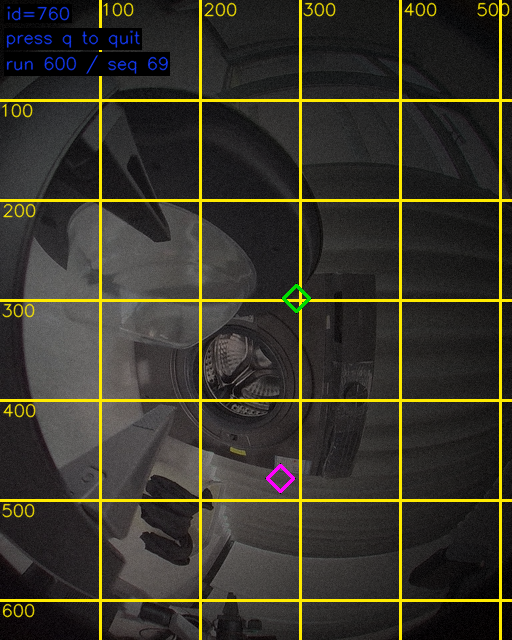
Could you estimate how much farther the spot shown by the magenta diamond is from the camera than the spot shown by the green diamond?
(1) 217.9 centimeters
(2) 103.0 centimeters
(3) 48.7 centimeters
3
